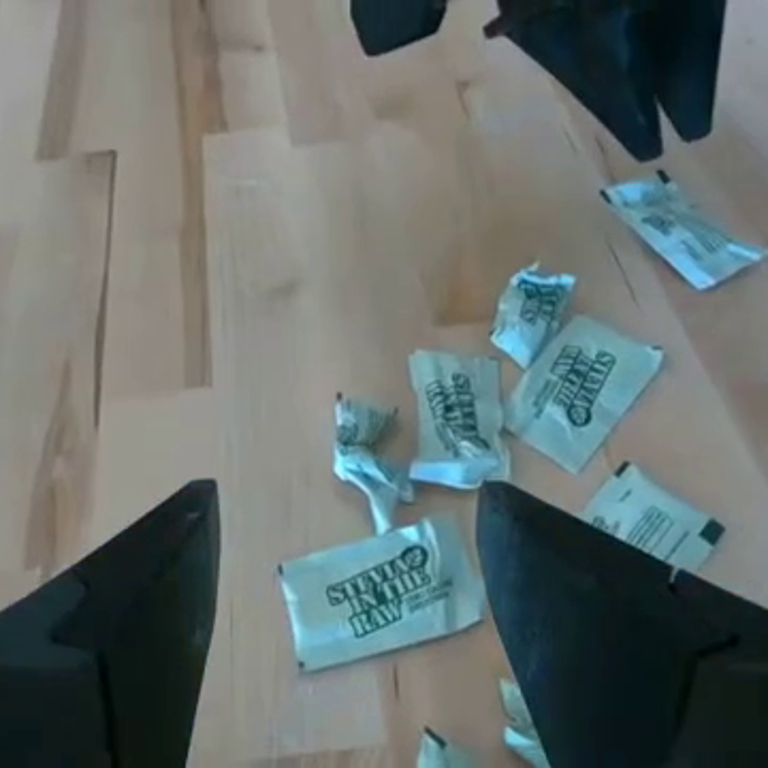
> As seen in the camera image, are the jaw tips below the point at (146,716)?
Nope.
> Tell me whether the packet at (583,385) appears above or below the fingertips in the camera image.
Above.
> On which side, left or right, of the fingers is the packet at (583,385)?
Right.
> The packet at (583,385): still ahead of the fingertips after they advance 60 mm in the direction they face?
Yep.
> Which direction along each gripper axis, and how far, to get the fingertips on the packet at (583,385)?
94 mm to the right, 26 mm down and 133 mm forward.
